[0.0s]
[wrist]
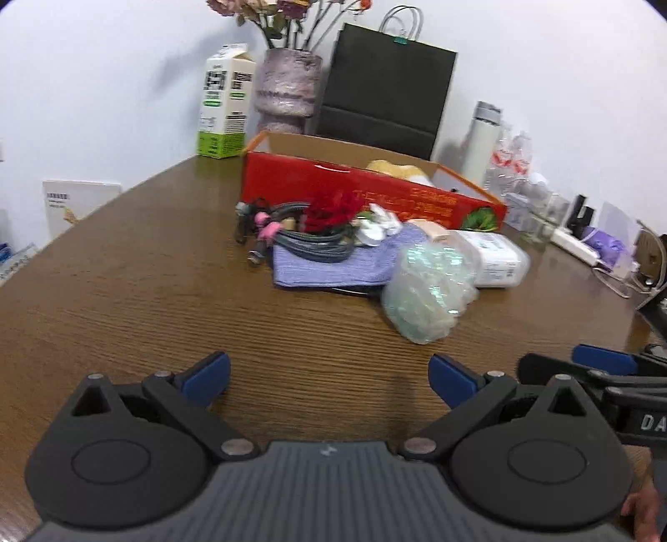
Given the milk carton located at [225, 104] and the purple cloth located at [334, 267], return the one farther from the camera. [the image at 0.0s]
The milk carton
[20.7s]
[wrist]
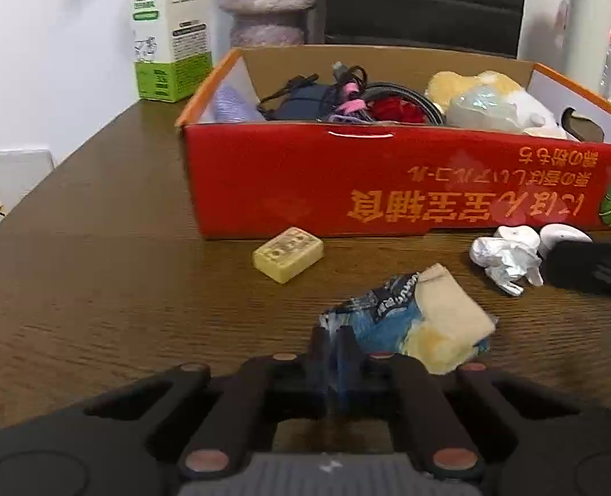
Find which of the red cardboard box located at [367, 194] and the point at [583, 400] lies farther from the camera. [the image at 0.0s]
The red cardboard box located at [367, 194]
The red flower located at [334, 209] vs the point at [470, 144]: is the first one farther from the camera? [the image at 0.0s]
Nope
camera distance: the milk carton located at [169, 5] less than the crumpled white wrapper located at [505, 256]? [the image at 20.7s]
Nope
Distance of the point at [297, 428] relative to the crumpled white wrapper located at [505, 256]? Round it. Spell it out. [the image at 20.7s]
Thirteen centimetres
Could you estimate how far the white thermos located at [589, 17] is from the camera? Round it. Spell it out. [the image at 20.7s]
Thirty-eight centimetres
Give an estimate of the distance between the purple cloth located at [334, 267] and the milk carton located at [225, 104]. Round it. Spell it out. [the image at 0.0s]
Forty-two centimetres
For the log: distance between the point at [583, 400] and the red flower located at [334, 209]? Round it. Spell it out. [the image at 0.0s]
Twenty-four centimetres
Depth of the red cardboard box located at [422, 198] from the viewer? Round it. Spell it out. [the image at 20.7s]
Twenty-two centimetres
